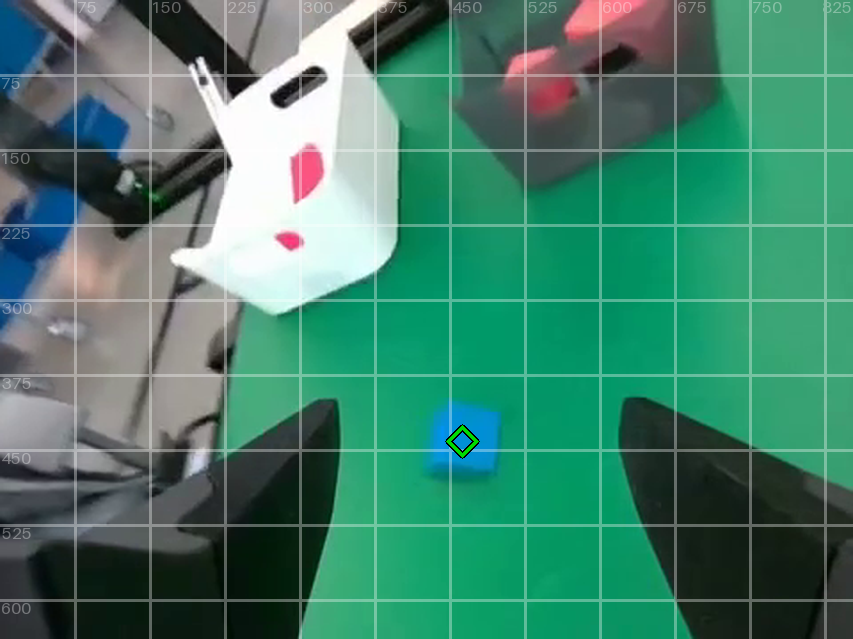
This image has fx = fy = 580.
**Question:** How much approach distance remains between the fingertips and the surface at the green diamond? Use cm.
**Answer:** Approx. 13.1 centimeters

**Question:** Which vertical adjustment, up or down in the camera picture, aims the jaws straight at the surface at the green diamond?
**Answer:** Down

